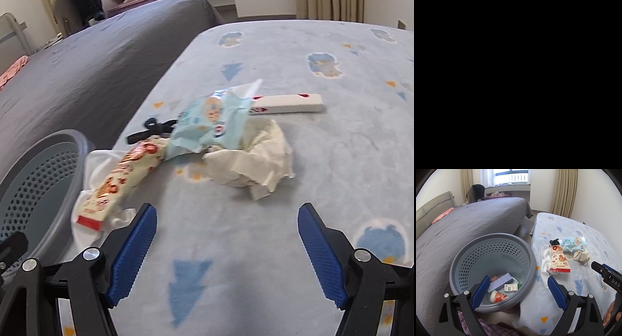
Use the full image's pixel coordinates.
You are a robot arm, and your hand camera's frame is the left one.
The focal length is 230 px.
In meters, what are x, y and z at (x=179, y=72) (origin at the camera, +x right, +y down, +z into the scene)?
(-0.050, -0.165, 0.377)

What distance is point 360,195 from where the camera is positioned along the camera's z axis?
16.6cm

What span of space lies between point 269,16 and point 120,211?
200.2 centimetres

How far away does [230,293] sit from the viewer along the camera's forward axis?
0.150m

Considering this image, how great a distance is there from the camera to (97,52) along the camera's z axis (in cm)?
57.3

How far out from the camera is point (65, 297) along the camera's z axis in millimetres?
66

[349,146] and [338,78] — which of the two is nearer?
[349,146]

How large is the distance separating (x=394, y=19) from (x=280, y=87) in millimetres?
1203

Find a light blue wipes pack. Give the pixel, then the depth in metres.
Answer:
(211,122), 0.201 metres

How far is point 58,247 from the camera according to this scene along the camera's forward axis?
0.196m

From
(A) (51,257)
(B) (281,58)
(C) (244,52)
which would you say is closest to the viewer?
(A) (51,257)

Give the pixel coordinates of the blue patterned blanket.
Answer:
(358, 160)

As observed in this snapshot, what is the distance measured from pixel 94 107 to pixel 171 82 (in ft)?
0.892

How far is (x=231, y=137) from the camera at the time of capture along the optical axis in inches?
7.12

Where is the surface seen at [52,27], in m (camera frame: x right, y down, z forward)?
(-1.957, -1.651, 1.986)

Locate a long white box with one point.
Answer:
[290, 103]

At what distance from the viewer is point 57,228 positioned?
0.199 metres

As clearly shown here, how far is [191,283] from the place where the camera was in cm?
16.2

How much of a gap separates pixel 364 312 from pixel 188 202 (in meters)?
0.174

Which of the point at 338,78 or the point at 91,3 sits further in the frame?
the point at 91,3

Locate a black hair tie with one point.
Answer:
[151, 130]
